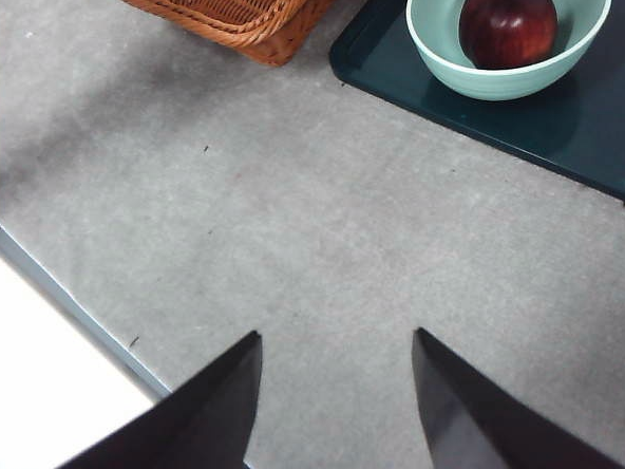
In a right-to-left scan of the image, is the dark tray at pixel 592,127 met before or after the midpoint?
before
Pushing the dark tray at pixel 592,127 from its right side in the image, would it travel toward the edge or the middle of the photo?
the middle
